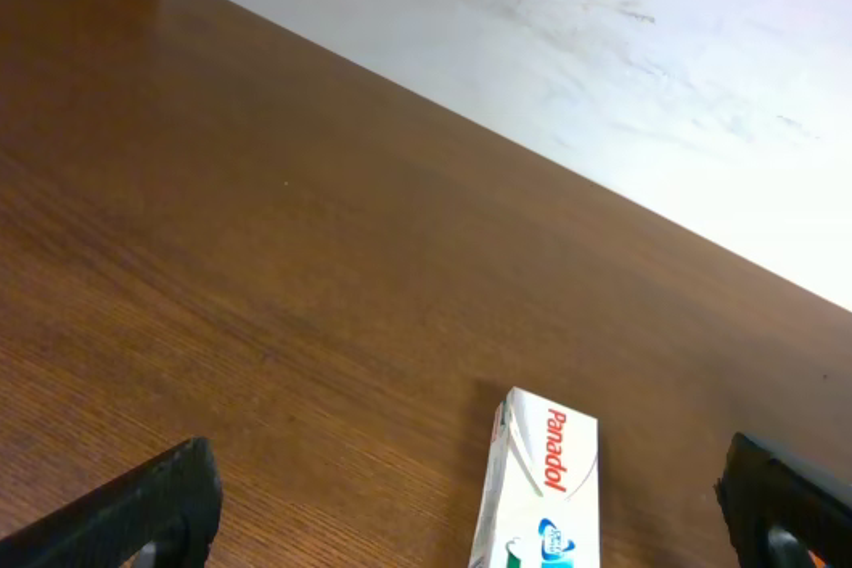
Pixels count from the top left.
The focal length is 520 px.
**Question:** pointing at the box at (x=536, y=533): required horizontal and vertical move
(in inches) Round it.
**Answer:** right by 1 inch and down by 5 inches

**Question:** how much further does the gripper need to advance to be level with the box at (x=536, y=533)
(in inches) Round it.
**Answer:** 3 inches

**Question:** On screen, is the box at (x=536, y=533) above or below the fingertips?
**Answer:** below

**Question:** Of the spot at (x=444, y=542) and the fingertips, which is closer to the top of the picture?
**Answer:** the fingertips

